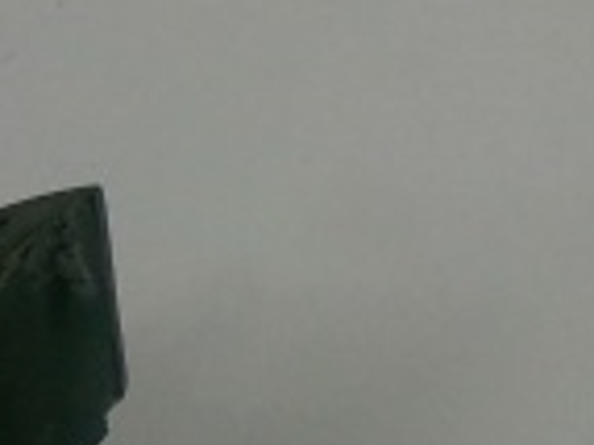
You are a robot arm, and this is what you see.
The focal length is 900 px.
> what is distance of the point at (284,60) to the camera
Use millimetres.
The camera is 202 millimetres from the point at (284,60).
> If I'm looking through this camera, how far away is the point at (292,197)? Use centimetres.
It's roughly 17.7 centimetres from the lens.
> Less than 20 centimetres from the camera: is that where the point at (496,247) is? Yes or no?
Yes.
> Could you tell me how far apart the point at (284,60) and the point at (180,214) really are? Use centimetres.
About 4.7 centimetres.
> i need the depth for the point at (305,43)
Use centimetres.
20.5 centimetres or so.
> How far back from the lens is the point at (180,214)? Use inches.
The camera is 6.9 inches from the point at (180,214).
